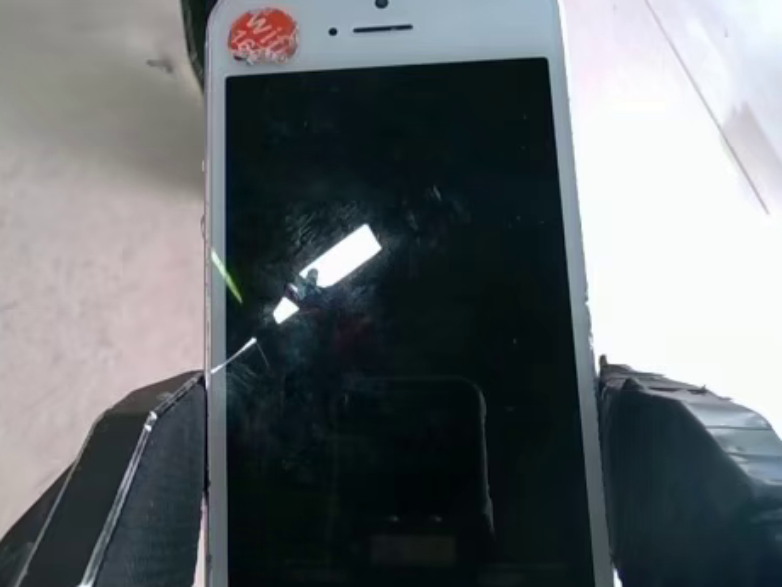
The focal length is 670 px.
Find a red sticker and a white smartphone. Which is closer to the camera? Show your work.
Red sticker: at (262, 34), depth ≈ 10.9 cm
White smartphone: at (410, 567), depth ≈ 8.7 cm
Compare the depths: 8.7 < 10.9
Closer: white smartphone
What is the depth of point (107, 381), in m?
0.185
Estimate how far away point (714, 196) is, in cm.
25.8
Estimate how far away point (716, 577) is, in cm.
6.7
